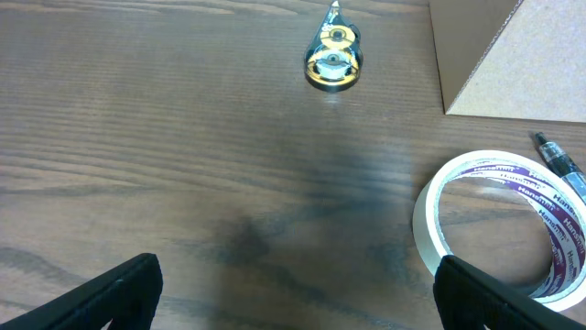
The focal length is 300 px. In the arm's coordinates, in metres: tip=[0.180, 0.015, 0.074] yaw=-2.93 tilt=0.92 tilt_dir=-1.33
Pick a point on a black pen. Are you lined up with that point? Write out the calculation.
Black pen: at (560, 163)
Where the gripper would land, going straight down: (299, 290)
Gap right in the image ≈ 0.172 m
Gap up in the image ≈ 0.077 m
Image right, in the arm's axes = (cos(yaw), sin(yaw)) = (cos(-2.93), sin(-2.93)) = (-0.978, -0.210)
Image up, in the arm's axes = (-sin(yaw), cos(yaw)) = (0.210, -0.978)
Move = gap right × image right + gap up × image up = 0.172 × (-0.978, -0.210) + 0.077 × (0.210, -0.978) = (-0.152, -0.111) m
New position = tip + move = (0.180, 0.015) + (-0.152, -0.111) = (0.028, -0.096) m
Distance to move = √((-0.152)² + (-0.111)²) = 0.188 m
Lined up (within 0.02 m)? 0.188 ≥ 0.02, so no
